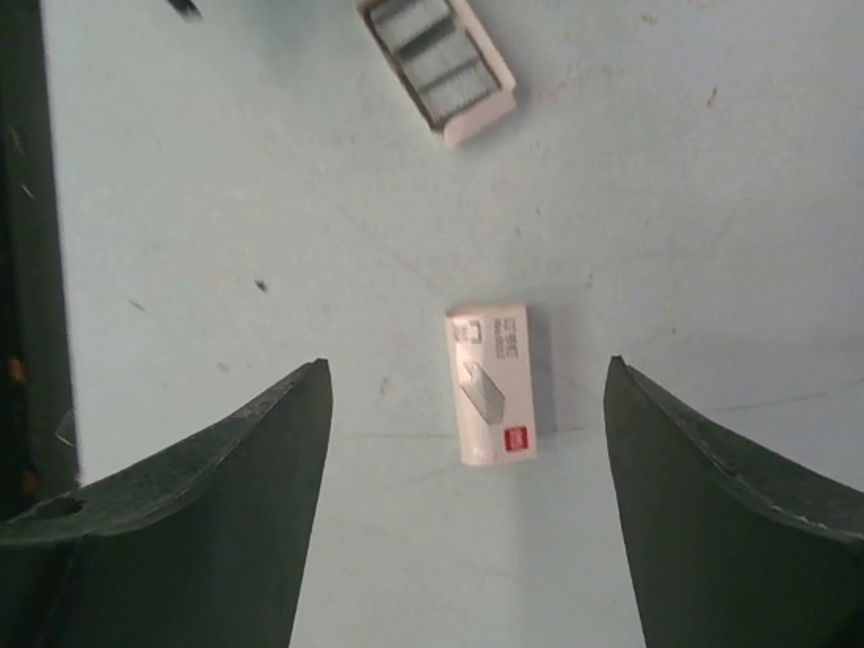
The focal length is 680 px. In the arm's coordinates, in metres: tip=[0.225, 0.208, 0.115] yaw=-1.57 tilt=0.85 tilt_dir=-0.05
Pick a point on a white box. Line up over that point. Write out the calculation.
White box: at (483, 328)
Going straight down, the gripper lands at: (453, 340)
Error right in the picture ≈ 0.011 m
Error up in the picture ≈ 0.004 m
Picture right, in the arm's axes = (cos(yaw), sin(yaw)) = (cos(-1.57), sin(-1.57)) = (0.001, -1.000)
Picture up, in the arm's axes = (-sin(yaw), cos(yaw)) = (1.000, 0.001)
Move = error right × picture right + error up × picture up = 0.011 × (0.001, -1.000) + 0.004 × (1.000, 0.001) = (0.004, -0.011) m
New position = tip + move = (0.225, 0.208) + (0.004, -0.011) = (0.229, 0.197) m
Distance to move = √(0.004² + (-0.011)²) = 0.012 m
Already lined up (within 0.02 m)? 0.012 < 0.02, so yes
